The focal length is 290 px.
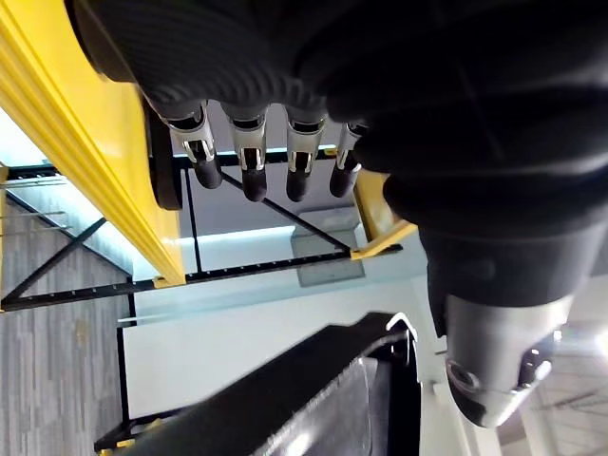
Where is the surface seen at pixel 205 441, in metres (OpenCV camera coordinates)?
(-0.026, 0.051, 0.072)

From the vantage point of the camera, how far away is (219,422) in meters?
0.079

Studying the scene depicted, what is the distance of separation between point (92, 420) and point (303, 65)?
2053 mm

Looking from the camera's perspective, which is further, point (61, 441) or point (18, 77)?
point (61, 441)

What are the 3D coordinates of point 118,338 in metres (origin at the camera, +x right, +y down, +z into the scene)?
(-1.273, 0.677, 1.928)

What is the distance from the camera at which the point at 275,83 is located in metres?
0.074

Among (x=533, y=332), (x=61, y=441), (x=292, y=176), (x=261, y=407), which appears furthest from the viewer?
(x=61, y=441)

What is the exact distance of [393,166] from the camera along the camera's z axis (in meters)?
0.083

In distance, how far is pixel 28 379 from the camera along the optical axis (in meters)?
1.091

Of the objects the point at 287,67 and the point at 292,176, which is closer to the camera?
the point at 287,67

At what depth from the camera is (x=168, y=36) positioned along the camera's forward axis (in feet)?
0.203

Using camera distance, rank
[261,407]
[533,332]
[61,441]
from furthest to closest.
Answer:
1. [61,441]
2. [533,332]
3. [261,407]

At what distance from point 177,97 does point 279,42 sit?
4.0 centimetres

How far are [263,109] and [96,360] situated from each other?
2037 millimetres

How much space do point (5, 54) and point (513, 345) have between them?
1.108 feet

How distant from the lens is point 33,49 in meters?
0.189

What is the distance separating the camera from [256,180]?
0.190m

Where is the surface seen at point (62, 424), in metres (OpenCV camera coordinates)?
(-1.073, 0.813, 1.241)

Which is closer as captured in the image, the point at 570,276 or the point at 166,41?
the point at 166,41

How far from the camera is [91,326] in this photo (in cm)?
160.8

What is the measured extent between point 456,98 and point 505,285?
70 millimetres

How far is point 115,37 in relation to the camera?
0.063 metres

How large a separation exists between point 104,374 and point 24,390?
66.3cm
